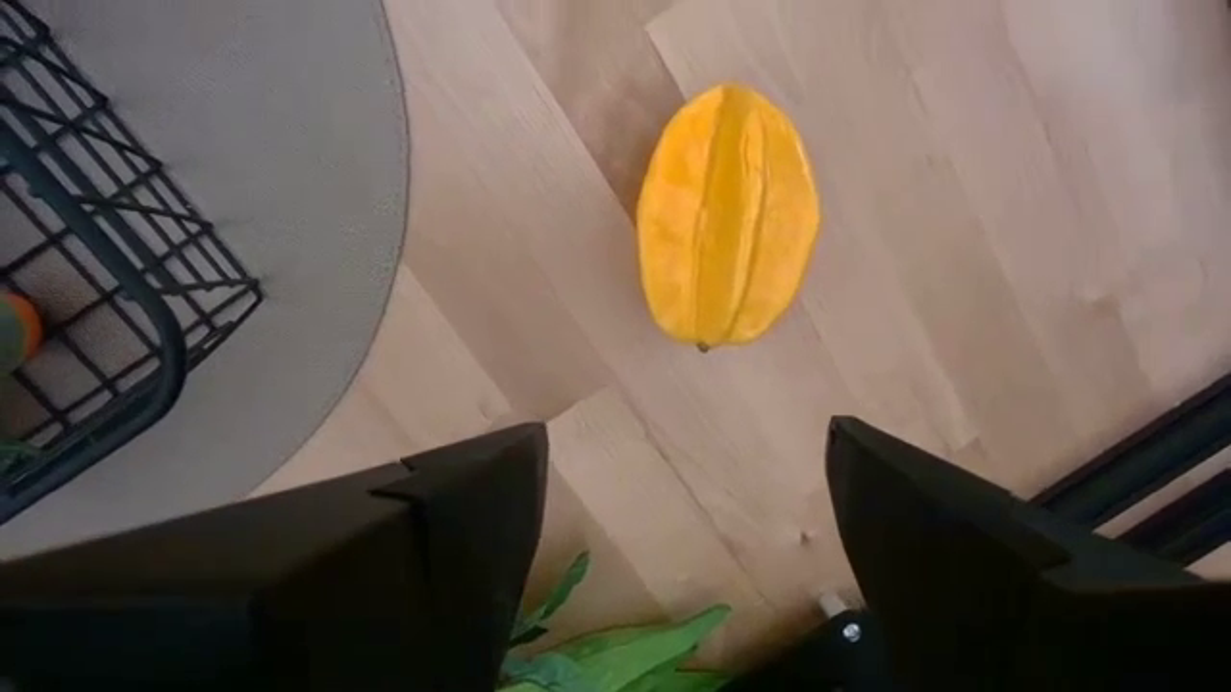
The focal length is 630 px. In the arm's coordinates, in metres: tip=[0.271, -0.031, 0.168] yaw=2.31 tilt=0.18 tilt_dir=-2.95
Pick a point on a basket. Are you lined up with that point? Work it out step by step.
Basket: at (143, 291)
Spot straight below the gripper: (597, 309)
Error right in the picture ≈ -0.116 m
Error up in the picture ≈ 0.024 m
Picture right, in the arm's axes = (cos(yaw), sin(yaw)) = (cos(2.31), sin(2.31)) = (-0.674, 0.739)
Picture up, in the arm's axes = (-sin(yaw), cos(yaw)) = (-0.739, -0.674)
Move = error right × picture right + error up × picture up = -0.116 × (-0.674, 0.739) + 0.024 × (-0.739, -0.674) = (0.060, -0.102) m
New position = tip + move = (0.271, -0.031) + (0.060, -0.102) = (0.331, -0.133) m
Distance to move = √(0.060² + (-0.102)²) = 0.118 m
Lined up (within 0.02 m)? 0.118 ≥ 0.02, so no
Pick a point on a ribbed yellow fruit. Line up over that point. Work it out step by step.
Ribbed yellow fruit: at (728, 204)
Spot straight below the gripper: (597, 309)
Error right in the picture ≈ 0.043 m
Error up in the picture ≈ 0.046 m
Picture right, in the arm's axes = (cos(yaw), sin(yaw)) = (cos(2.31), sin(2.31)) = (-0.674, 0.739)
Picture up, in the arm's axes = (-sin(yaw), cos(yaw)) = (-0.739, -0.674)
Move = error right × picture right + error up × picture up = 0.043 × (-0.674, 0.739) + 0.046 × (-0.739, -0.674) = (-0.063, 0.001) m
New position = tip + move = (0.271, -0.031) + (-0.063, 0.001) = (0.208, -0.030) m
Distance to move = √((-0.063)² + 0.001²) = 0.063 m
Lined up before moving (within 0.02 m)? 0.063 ≥ 0.02, so no
